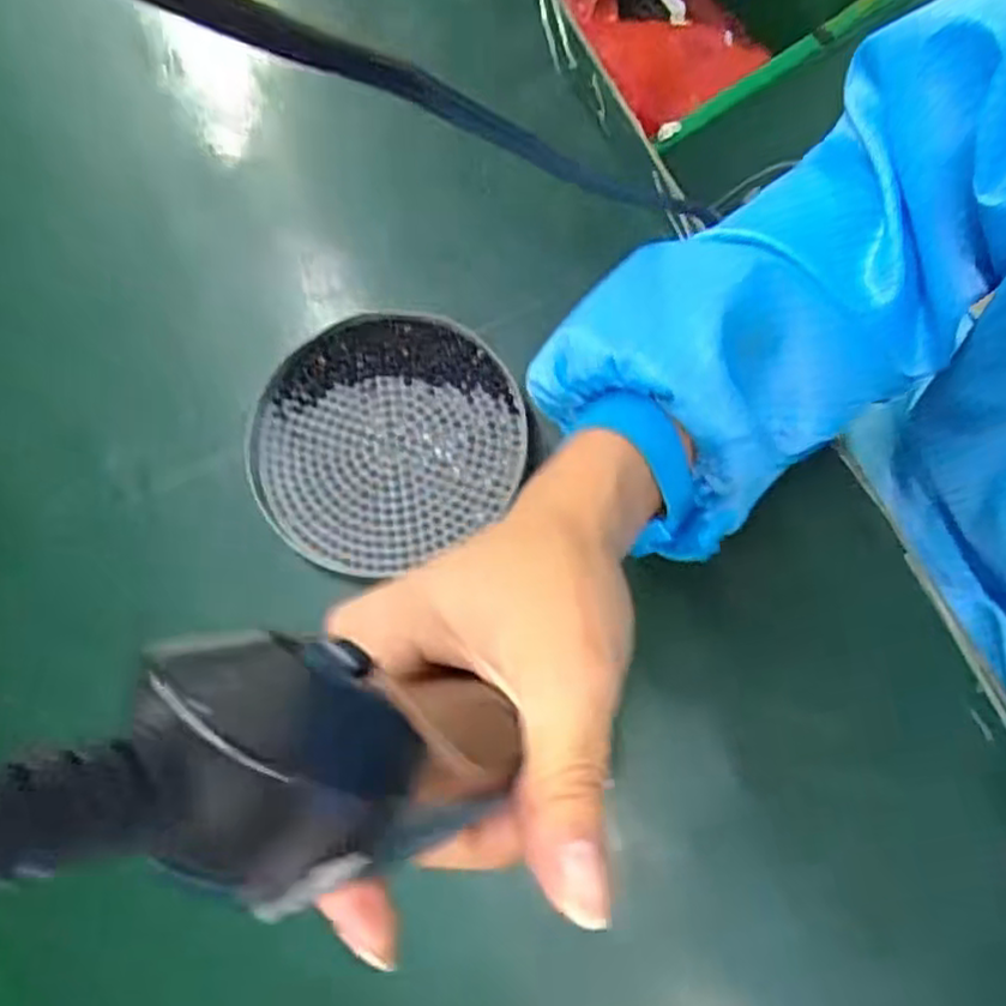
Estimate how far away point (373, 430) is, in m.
0.348
